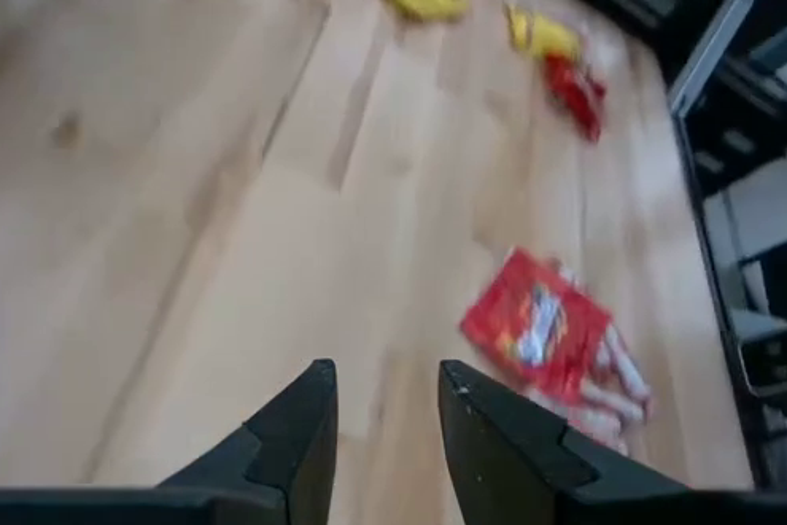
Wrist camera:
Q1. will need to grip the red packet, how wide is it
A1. Around 7.1 cm

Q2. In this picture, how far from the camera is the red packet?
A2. Around 28.8 cm

